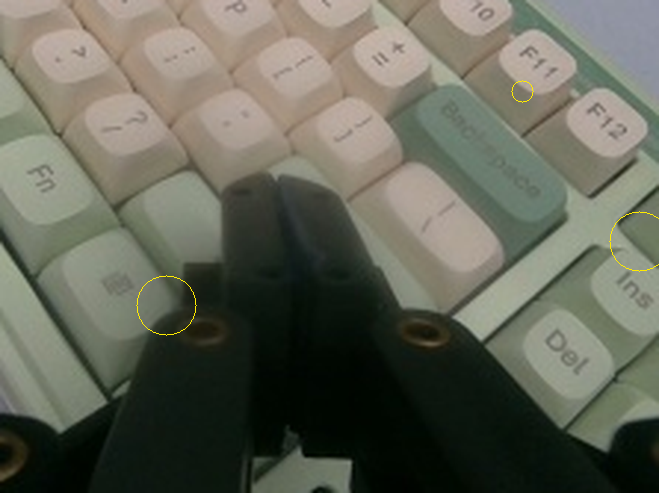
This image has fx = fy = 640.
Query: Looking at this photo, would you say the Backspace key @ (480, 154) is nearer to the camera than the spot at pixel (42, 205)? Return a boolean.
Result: false
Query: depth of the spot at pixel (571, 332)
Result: ~121 millimeters
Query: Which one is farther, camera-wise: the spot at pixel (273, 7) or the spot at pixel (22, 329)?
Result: the spot at pixel (273, 7)
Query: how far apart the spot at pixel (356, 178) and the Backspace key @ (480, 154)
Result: ~26 millimeters
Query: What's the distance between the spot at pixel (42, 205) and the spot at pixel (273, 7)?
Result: ~71 millimeters
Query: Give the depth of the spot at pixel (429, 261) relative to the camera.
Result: ~121 millimeters
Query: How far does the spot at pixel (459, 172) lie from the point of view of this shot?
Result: ~130 millimeters
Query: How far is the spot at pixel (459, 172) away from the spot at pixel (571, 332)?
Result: ~35 millimeters
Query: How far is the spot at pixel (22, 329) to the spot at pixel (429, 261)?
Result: ~72 millimeters
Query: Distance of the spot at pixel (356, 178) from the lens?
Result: ~125 millimeters
